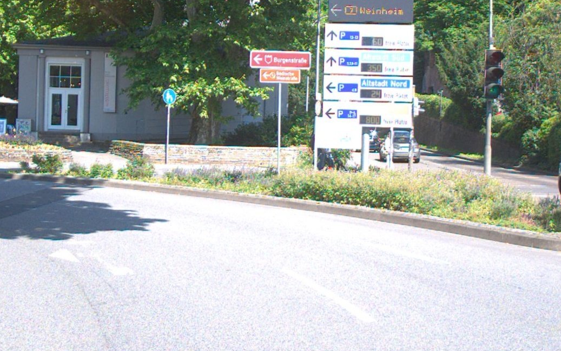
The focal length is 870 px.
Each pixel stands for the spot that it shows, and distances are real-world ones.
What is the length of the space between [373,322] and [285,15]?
36402mm

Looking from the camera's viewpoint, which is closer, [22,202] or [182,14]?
[22,202]

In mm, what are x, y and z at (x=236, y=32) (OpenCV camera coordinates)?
(-2013, -6241, 39829)

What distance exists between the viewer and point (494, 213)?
15.8 metres

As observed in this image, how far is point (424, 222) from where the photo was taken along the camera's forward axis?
1568 centimetres

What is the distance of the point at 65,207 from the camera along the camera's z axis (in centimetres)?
1856

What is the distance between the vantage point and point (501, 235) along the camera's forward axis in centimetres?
1401

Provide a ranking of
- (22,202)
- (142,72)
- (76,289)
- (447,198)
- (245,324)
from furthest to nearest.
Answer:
(142,72) > (22,202) > (447,198) > (76,289) > (245,324)

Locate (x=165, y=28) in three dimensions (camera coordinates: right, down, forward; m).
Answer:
(-5.44, -6.65, 41.03)

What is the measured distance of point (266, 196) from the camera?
19999mm

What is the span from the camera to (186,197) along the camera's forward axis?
826 inches

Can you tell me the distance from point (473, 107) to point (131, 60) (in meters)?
24.7

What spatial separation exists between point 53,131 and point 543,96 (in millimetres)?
25989

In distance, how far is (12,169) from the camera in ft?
95.3

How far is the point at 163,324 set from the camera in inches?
288

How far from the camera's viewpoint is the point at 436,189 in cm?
1739

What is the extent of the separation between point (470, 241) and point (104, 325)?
747 centimetres

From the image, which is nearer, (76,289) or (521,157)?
(76,289)

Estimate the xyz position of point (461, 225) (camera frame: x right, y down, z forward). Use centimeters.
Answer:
(303, 79, 1488)

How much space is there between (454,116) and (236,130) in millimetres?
24575

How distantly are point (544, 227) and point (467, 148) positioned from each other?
150 ft

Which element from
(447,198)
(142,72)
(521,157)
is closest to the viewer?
(447,198)

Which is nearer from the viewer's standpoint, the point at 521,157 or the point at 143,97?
the point at 143,97
